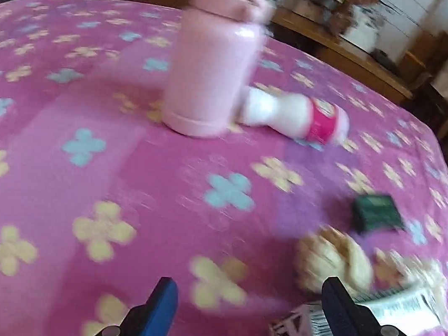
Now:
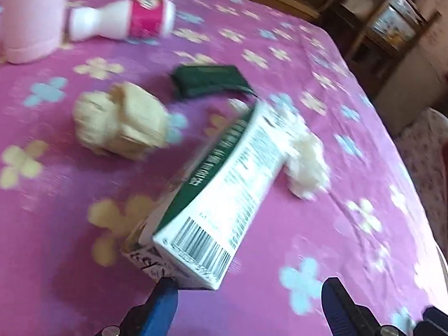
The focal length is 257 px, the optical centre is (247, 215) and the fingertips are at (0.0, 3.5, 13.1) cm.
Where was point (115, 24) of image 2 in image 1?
[291, 120]
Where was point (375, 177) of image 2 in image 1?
out of view
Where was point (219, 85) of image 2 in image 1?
[386, 223]
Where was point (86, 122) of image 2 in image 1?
[320, 275]
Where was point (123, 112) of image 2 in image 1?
[349, 274]
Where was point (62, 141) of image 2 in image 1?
[263, 266]
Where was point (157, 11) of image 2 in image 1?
[333, 120]
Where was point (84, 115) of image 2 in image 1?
[317, 269]
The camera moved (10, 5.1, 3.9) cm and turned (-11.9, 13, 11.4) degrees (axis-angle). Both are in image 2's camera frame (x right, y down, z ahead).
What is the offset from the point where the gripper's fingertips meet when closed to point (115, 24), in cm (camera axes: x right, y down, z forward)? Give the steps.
Same point in image 1: (291, 120)
Lens distortion: too large to triangulate
Depth by eye ≈ 17.6 cm
Right of the camera ≈ -13.1 cm
Down from the camera ≈ -19.0 cm
Offset = (right, down, depth) − fingertips = (-13.1, -19.0, 17.6) − (0.0, 3.5, 13.1) = (-13.1, -22.5, 4.5) cm
Between the fingers? no
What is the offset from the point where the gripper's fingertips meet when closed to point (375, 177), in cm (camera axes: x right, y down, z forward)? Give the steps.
Same point in image 1: out of view, so can't triangulate
Depth by eye ≈ 28.7 cm
Right of the camera ≈ 15.8 cm
Down from the camera ≈ -4.7 cm
Offset = (right, down, depth) − fingertips = (15.8, -4.7, 28.7) − (0.0, 3.5, 13.1) = (15.8, -8.2, 15.6) cm
Between the fingers? no
